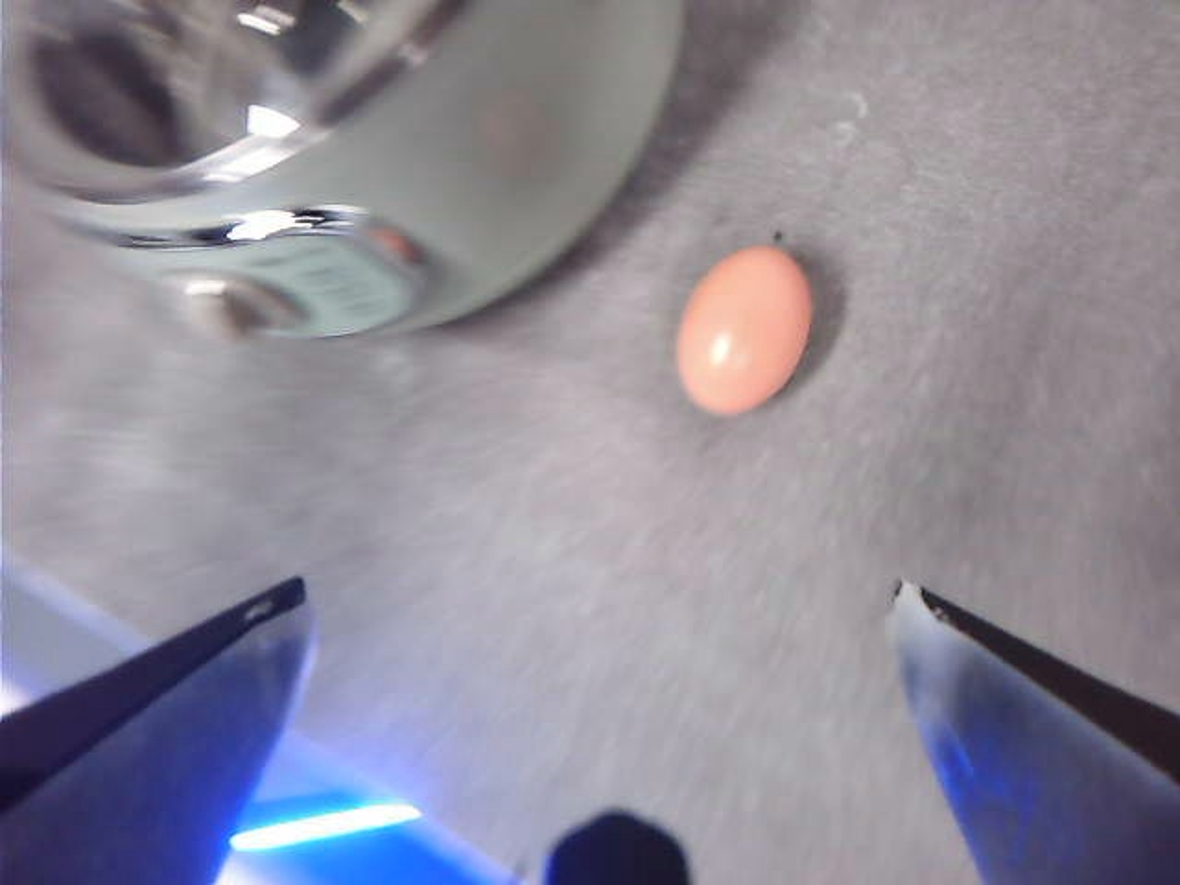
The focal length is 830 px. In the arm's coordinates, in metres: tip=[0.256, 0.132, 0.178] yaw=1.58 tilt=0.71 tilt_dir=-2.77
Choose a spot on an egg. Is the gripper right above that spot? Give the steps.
Egg: at (747, 312)
Spot straight below the gripper: (738, 644)
Gap right in the image: about 0.012 m
Gap up in the image: about 0.107 m
Image right, in the arm's axes = (cos(yaw), sin(yaw)) = (cos(1.58), sin(1.58)) = (-0.009, 1.000)
Image up, in the arm's axes = (-sin(yaw), cos(yaw)) = (-1.000, -0.009)
Move = gap right * image right + gap up * image up = 0.012 * (-0.009, 1.000) + 0.107 * (-1.000, -0.009) = (-0.107, 0.011) m
New position = tip + move = (0.256, 0.132) + (-0.107, 0.011) = (0.149, 0.143) m
Distance to move = sqrt((-0.107)^2 + 0.011^2) = 0.108 m
Lined up (within 0.02 m)? 0.108 >= 0.02, so no
